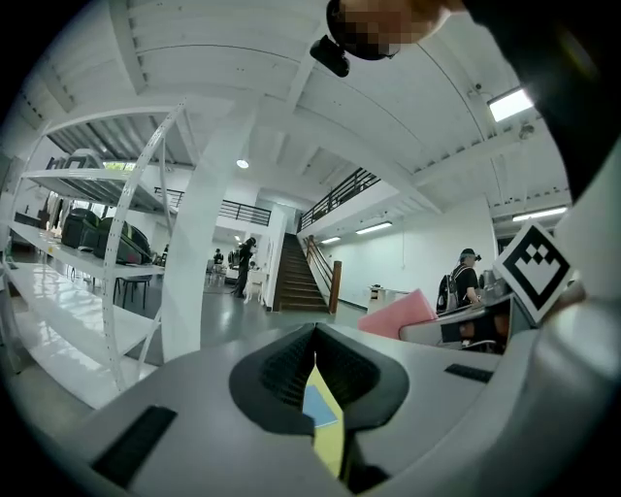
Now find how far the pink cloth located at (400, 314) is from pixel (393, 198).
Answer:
About 9.0 ft, straight-line.
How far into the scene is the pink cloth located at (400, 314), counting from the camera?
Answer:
The pink cloth located at (400, 314) sits about 0.6 ft away.
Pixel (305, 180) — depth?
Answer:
It's 19.3 ft away.
